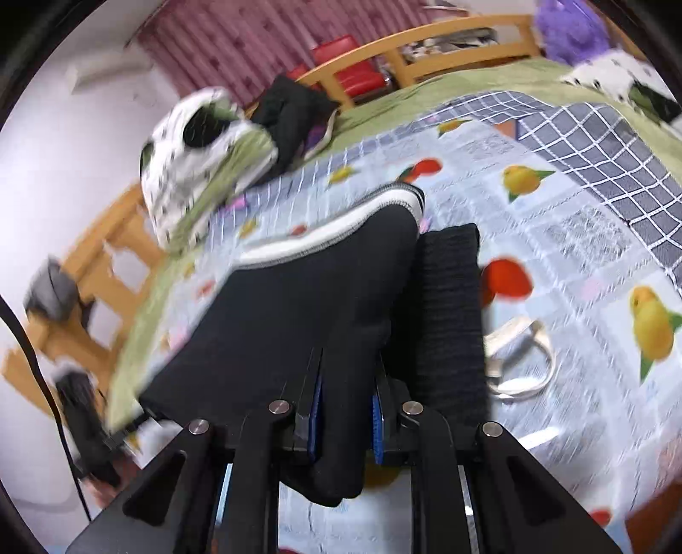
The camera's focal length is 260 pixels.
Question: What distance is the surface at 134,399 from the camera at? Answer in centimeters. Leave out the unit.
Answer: 41.5

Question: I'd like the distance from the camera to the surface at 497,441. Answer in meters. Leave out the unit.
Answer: 0.059

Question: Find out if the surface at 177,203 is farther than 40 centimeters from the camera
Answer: Yes.

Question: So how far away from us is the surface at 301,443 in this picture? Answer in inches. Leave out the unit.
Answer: 2.6

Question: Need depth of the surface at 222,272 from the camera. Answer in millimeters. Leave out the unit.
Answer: 523

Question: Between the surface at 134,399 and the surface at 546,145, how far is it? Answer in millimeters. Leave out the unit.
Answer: 929

